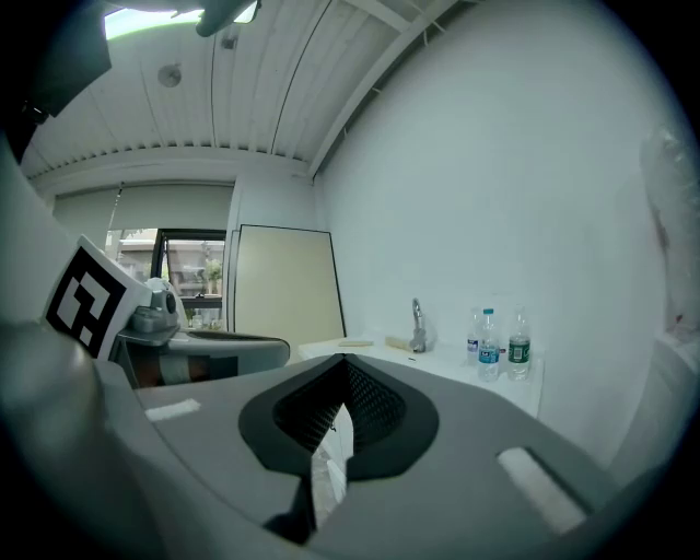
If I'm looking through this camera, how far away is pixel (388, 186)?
1023 millimeters.
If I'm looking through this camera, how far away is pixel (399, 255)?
961 millimeters.
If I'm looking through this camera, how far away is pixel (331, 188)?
1780 millimeters.
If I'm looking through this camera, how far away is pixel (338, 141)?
1671 millimeters.
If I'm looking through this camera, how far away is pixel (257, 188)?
1782 millimeters.
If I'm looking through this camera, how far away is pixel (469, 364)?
504 millimeters.
